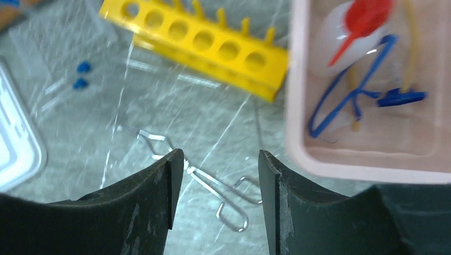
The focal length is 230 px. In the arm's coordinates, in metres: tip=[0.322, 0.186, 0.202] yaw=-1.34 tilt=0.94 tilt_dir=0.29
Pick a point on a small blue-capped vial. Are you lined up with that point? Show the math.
Small blue-capped vial: at (80, 84)
Where the gripper would land if lowered vertically: (238, 147)
Offset right in the image ~ -0.243 m
Offset up in the image ~ 0.097 m
Image right, in the arm's axes = (cos(yaw), sin(yaw)) = (cos(-1.34), sin(-1.34)) = (0.229, -0.973)
Image up, in the arm's axes = (-sin(yaw), cos(yaw)) = (0.973, 0.229)
Move = offset right * image right + offset up * image up = -0.243 * (0.229, -0.973) + 0.097 * (0.973, 0.229) = (0.039, 0.259) m
Goal = tip + move = (0.322, 0.186) + (0.039, 0.259) = (0.361, 0.445) m
Distance to move = sqrt(0.039**2 + 0.259**2) = 0.262 m
Lined up (within 0.02 m)? 0.262 >= 0.02, so no
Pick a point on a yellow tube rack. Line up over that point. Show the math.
Yellow tube rack: at (240, 58)
Where the gripper would land if lowered vertically: (238, 147)
Offset right in the image ~ 0.009 m
Offset up in the image ~ 0.100 m
Image right, in the arm's axes = (cos(yaw), sin(yaw)) = (cos(-1.34), sin(-1.34)) = (0.229, -0.973)
Image up, in the arm's axes = (-sin(yaw), cos(yaw)) = (0.973, 0.229)
Move = offset right * image right + offset up * image up = 0.009 * (0.229, -0.973) + 0.100 * (0.973, 0.229) = (0.099, 0.014) m
Goal = tip + move = (0.322, 0.186) + (0.099, 0.014) = (0.421, 0.200) m
Distance to move = sqrt(0.099**2 + 0.014**2) = 0.100 m
Lined up to begin with (within 0.02 m)? 0.100 >= 0.02, so no
